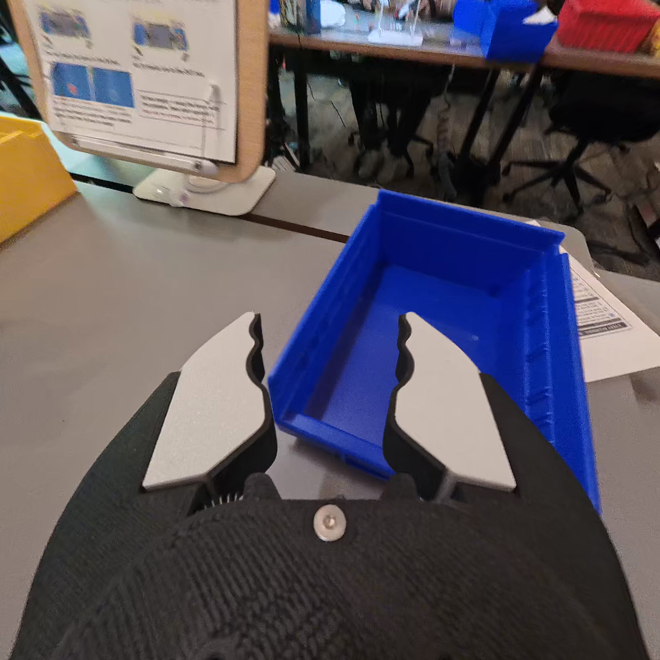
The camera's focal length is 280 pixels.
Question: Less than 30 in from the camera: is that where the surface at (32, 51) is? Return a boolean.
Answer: True

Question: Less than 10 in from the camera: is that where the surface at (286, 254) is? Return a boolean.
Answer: False

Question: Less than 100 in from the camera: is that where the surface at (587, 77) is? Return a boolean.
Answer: True

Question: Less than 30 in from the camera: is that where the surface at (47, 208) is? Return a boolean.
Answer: True

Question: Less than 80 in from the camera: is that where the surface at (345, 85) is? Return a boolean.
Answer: False

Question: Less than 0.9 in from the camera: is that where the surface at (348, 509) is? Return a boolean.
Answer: False

